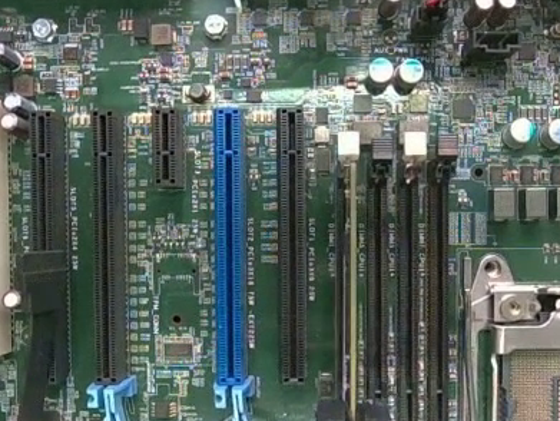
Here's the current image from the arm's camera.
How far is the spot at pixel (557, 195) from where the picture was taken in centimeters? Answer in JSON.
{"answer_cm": 18.0}

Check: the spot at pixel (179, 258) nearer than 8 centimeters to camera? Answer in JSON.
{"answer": false}

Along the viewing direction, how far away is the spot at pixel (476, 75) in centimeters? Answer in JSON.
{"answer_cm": 19.0}

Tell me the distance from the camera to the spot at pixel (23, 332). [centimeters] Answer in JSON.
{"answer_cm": 19.7}

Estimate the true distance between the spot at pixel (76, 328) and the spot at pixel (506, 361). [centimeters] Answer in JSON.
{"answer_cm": 14.7}

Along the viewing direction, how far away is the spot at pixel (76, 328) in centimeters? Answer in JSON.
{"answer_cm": 19.6}

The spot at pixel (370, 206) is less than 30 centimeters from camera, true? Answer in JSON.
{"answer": true}

